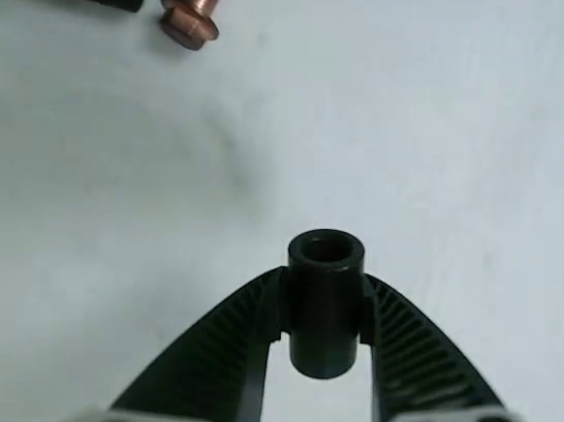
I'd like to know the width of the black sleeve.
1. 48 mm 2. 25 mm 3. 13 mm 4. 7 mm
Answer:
2.
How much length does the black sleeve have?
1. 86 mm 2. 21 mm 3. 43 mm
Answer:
3.
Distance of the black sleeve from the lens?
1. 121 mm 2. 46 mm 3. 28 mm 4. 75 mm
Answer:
1.
